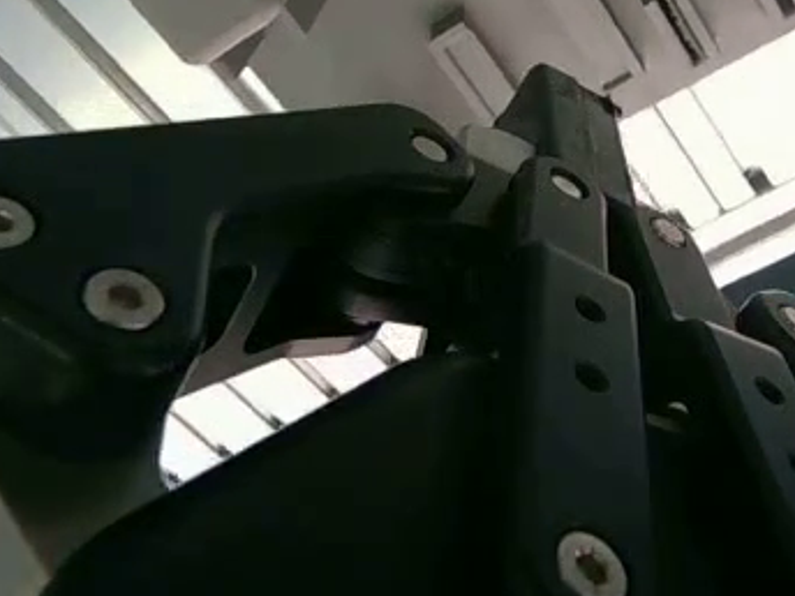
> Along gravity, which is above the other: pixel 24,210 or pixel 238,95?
Pixel 24,210.
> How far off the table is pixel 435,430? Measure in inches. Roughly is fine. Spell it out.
Eleven inches.
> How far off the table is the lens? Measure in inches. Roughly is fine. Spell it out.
Thirteen inches.
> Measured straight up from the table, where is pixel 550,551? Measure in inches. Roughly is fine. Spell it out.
Twelve inches.
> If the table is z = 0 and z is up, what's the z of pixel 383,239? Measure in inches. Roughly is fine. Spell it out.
Ten inches.
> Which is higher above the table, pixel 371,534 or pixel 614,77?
Pixel 371,534.
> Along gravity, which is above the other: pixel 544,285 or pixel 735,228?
Pixel 544,285.
